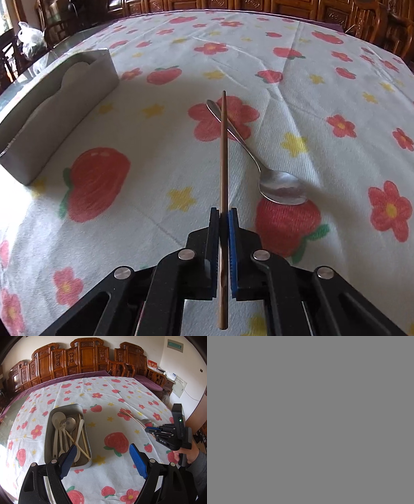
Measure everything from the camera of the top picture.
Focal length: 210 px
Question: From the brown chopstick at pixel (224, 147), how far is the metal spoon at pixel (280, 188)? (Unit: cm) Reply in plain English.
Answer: Straight line: 5.3 centimeters.

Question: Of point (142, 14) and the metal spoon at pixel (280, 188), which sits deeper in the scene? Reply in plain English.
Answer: I'd go with point (142, 14).

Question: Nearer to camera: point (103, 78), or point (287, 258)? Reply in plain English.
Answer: Closer: point (287, 258)

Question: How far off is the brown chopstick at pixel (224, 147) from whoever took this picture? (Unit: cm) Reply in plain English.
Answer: It's 15.8 centimeters away.

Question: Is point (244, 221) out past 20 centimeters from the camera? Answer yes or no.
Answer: No

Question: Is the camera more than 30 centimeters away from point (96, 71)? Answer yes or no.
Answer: No

